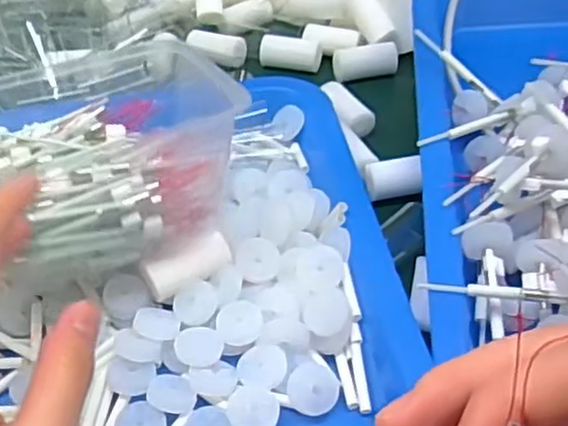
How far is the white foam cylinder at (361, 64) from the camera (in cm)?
45.6
